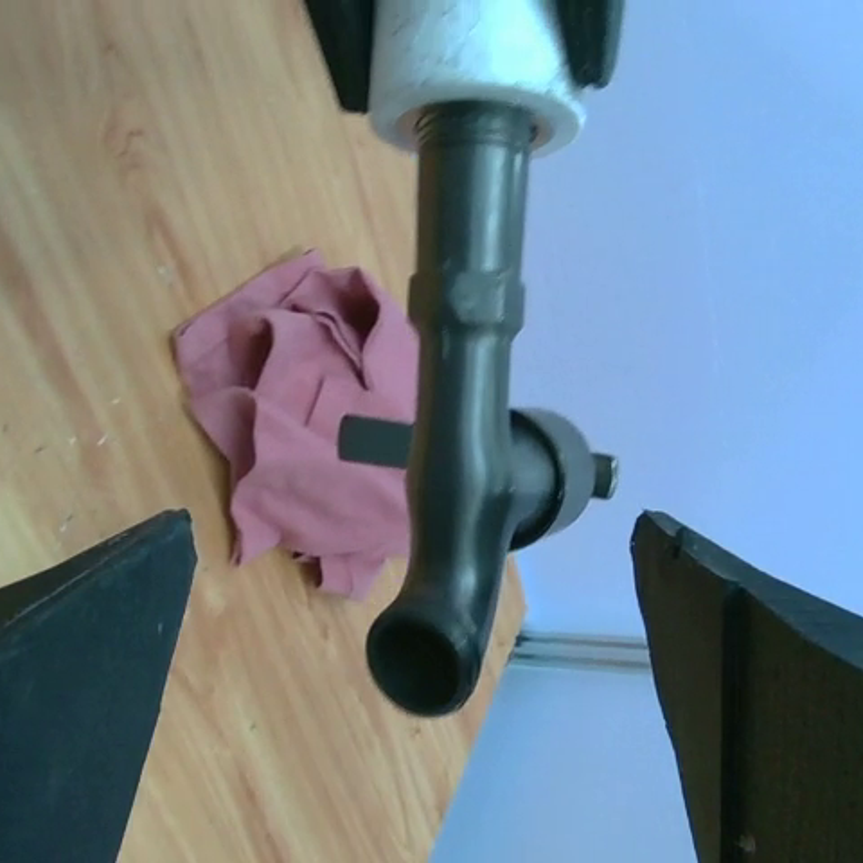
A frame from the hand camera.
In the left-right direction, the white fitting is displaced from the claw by one centimetre right.
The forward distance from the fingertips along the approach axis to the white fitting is four centimetres.
